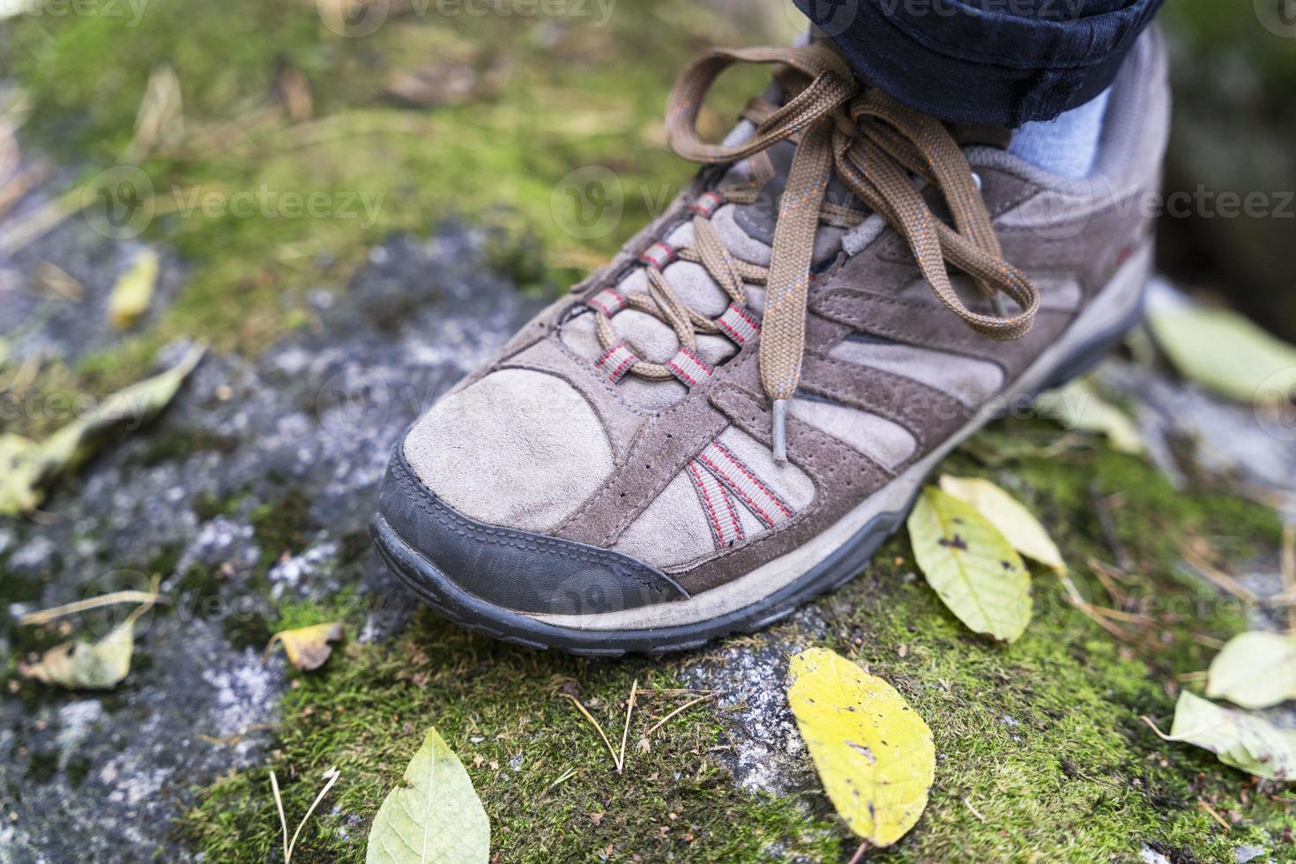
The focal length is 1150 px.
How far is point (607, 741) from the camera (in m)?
0.30
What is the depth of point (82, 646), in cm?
33.8
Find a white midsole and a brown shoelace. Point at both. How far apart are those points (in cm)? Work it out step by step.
White midsole: pixel (890, 493), depth ≈ 33.7 cm
Brown shoelace: pixel (867, 170), depth ≈ 31.6 cm
Difference across the image ≈ 9.0 cm
Depth difference = 33.7 - 31.6 = 2.1 cm
Distance = sqrt(difference across the image^2 + depth difference^2) = sqrt(9.0^2 + 2.1^2) = 9.2 cm
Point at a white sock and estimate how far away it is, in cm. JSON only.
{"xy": [1064, 140], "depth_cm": 33.6}
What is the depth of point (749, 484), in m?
0.31
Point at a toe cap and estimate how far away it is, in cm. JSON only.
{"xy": [508, 558], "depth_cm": 29.1}
